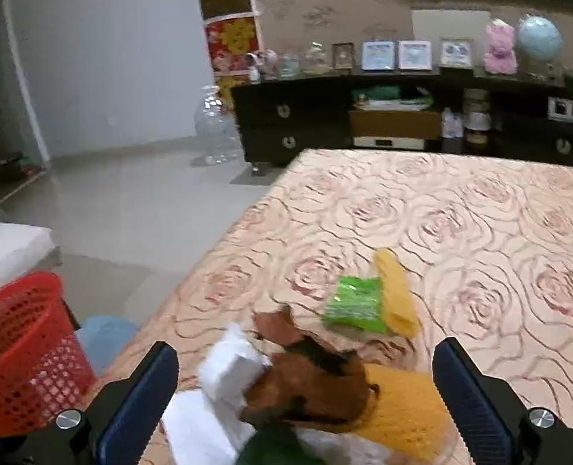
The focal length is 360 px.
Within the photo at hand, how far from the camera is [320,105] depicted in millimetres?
1384

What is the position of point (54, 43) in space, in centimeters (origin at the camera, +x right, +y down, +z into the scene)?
(-201.3, -165.0, 232.4)

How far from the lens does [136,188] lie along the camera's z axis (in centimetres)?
193.8

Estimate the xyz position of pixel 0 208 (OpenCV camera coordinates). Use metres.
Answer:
(-2.648, -0.262, 2.571)

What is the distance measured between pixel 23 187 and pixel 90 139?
1051mm

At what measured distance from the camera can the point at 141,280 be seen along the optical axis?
1154 millimetres

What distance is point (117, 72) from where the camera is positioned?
2244mm

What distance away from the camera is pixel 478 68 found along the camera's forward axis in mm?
1099

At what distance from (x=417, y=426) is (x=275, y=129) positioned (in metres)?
1.432

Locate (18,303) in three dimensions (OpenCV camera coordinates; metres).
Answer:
(-0.349, 0.085, 0.367)

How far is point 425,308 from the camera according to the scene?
0.982 feet

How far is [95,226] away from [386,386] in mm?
1755

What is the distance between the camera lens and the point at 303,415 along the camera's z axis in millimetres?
184

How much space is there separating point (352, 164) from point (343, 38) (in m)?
1.297

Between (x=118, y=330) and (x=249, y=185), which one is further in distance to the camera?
(x=249, y=185)

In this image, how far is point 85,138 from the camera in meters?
2.768

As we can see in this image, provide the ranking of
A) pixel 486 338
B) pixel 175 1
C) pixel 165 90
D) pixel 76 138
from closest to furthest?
pixel 486 338
pixel 175 1
pixel 165 90
pixel 76 138

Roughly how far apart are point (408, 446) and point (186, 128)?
2381 millimetres

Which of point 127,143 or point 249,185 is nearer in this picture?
point 249,185

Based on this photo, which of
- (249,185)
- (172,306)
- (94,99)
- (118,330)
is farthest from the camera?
(94,99)

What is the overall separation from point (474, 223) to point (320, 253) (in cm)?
19.3

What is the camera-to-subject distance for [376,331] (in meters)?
0.285
